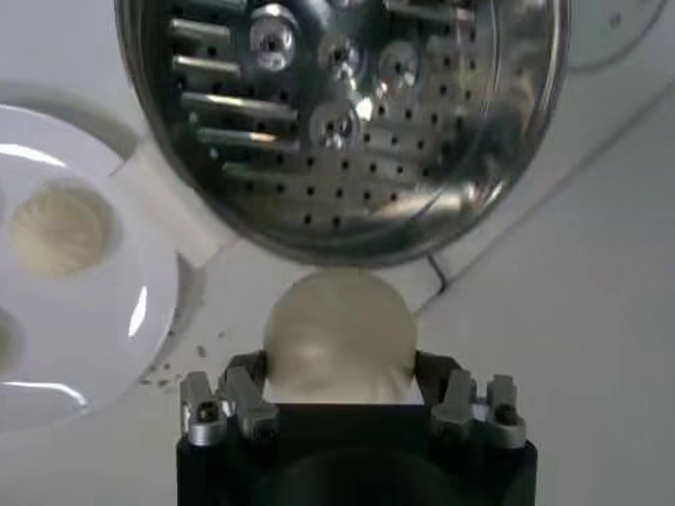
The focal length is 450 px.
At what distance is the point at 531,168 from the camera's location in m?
0.603

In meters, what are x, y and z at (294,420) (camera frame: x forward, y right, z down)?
(0.153, -0.015, 0.057)

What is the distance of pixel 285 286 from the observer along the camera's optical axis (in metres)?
0.527

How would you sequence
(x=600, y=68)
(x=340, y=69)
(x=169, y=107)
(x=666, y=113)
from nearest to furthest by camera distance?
1. (x=169, y=107)
2. (x=340, y=69)
3. (x=600, y=68)
4. (x=666, y=113)

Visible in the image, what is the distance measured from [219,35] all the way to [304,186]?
0.407ft

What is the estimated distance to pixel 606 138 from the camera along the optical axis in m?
0.634

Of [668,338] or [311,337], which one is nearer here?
[311,337]

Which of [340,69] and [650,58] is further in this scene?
[650,58]

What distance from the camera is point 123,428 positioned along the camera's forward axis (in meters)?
0.503

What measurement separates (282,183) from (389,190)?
3.56 inches

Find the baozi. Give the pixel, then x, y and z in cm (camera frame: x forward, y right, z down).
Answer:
(340, 334), at (22.9, 0.1, 4.1)

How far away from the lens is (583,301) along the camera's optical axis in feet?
2.225

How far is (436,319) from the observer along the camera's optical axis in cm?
59.3

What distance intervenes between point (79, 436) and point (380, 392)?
42.9 cm

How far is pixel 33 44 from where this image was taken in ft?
1.304

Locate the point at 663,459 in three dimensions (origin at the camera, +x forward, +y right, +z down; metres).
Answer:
(0.828, 0.587, 0.373)

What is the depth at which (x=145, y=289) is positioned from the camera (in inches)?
18.39
